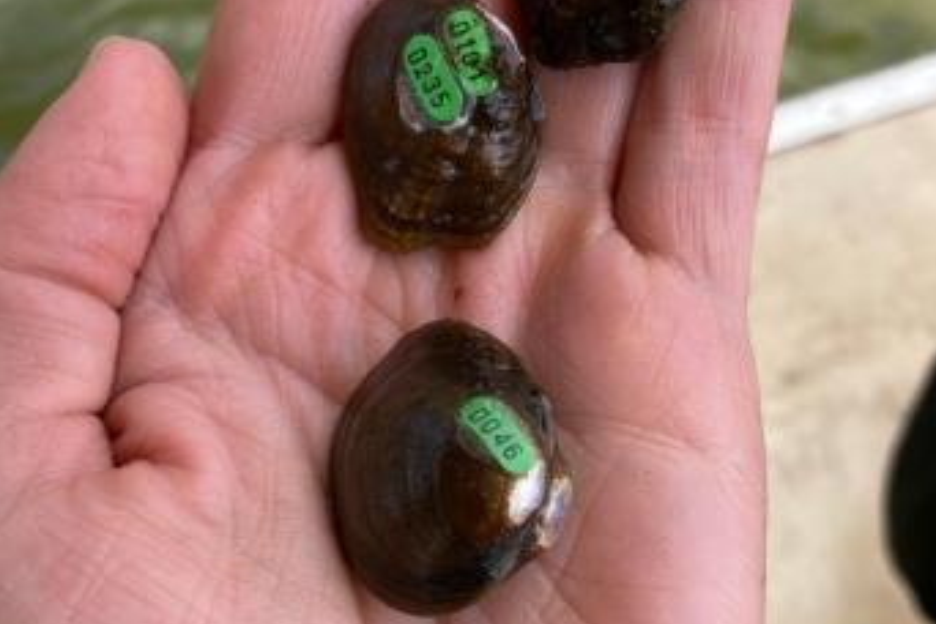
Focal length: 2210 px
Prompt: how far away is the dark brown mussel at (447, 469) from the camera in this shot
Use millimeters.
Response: The estimated depth of the dark brown mussel at (447, 469) from the camera is 276 millimeters.

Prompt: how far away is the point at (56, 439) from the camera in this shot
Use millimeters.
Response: The estimated depth of the point at (56, 439) from the camera is 258 millimeters.

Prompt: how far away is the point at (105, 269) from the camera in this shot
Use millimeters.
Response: The estimated depth of the point at (105, 269) from the camera is 271 millimeters.

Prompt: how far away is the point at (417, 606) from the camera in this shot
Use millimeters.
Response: The estimated depth of the point at (417, 606) from the camera is 270 millimeters.

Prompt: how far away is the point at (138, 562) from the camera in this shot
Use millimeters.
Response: The estimated depth of the point at (138, 562) from the camera is 251 millimeters.

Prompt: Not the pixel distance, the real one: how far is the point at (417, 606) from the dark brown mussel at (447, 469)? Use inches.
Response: The Euclidean distance from the point at (417, 606) to the dark brown mussel at (447, 469) measures 0.7 inches.

